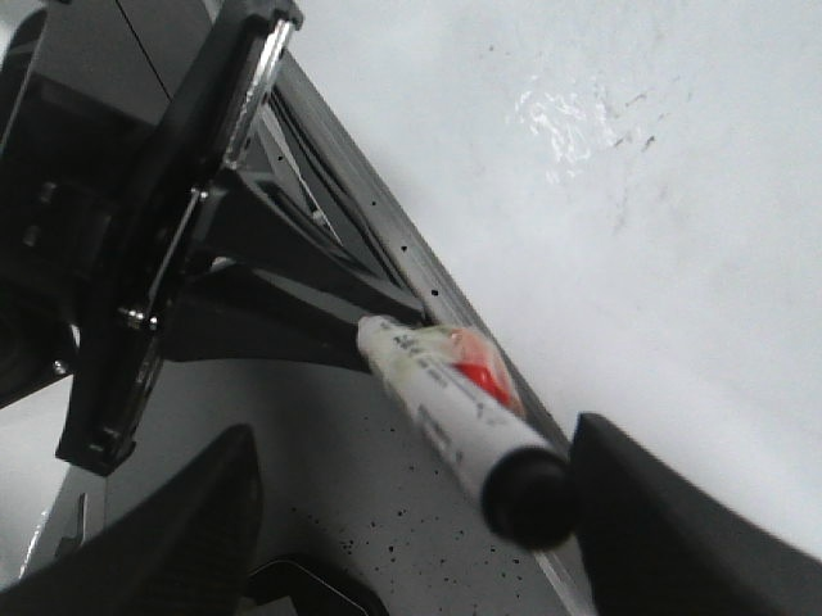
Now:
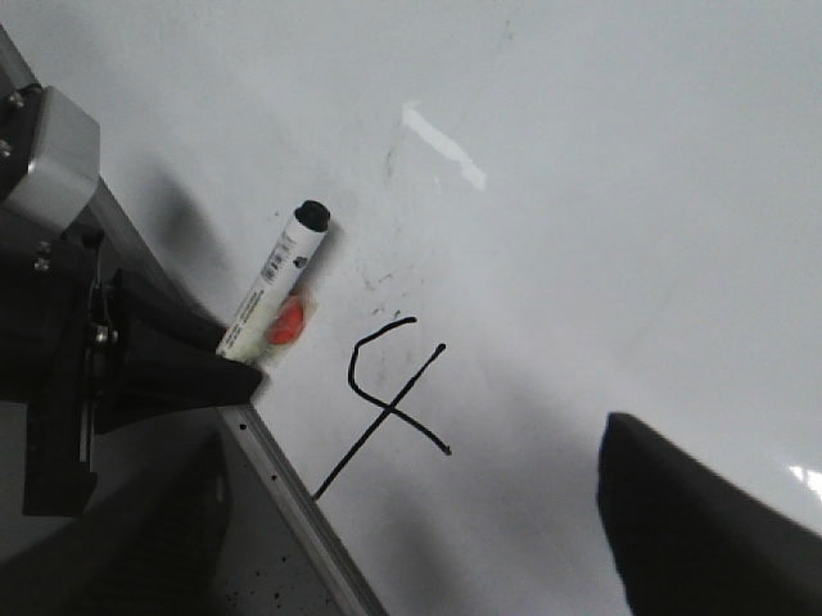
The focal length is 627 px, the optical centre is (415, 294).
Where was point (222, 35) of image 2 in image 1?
out of view
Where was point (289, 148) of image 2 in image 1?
out of view
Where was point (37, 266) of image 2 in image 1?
moved
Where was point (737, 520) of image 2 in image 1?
on the gripper
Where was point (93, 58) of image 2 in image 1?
out of view
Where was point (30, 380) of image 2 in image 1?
moved
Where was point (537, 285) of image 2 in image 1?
out of view
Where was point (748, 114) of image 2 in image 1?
out of view
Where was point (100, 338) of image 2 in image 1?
moved
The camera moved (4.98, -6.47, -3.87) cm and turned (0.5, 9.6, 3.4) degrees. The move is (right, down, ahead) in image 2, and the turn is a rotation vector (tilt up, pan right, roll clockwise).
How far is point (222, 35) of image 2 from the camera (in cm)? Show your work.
Match in image 1: out of view, so can't triangulate
Depth ≈ 34.0 cm
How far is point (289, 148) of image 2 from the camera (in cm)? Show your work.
Match in image 1: out of view, so can't triangulate
Depth ≈ 31.1 cm
